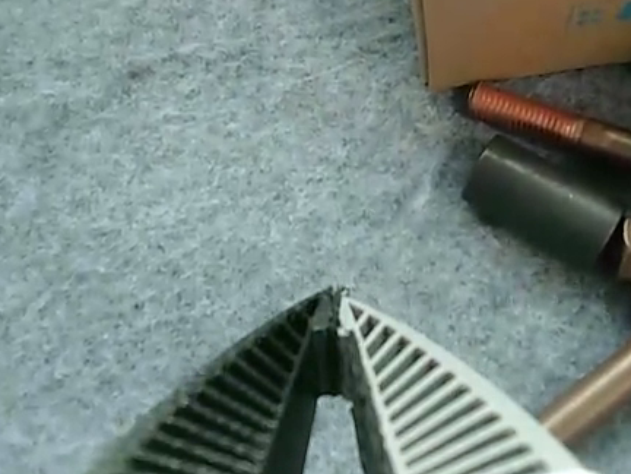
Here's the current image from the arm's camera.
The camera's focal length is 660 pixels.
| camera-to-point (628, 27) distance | 145 millimeters |
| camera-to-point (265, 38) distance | 186 millimeters |
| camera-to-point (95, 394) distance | 168 millimeters |
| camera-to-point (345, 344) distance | 117 millimeters |
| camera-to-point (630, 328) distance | 146 millimeters |
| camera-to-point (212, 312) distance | 167 millimeters |
